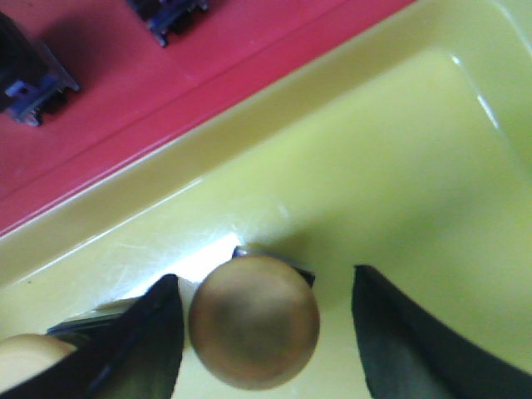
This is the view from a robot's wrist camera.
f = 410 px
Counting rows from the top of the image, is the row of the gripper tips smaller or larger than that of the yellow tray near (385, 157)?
larger
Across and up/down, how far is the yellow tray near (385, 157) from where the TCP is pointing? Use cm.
right: 5.4 centimetres, then up: 1.7 centimetres
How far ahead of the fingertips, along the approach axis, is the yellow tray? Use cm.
9.1 centimetres
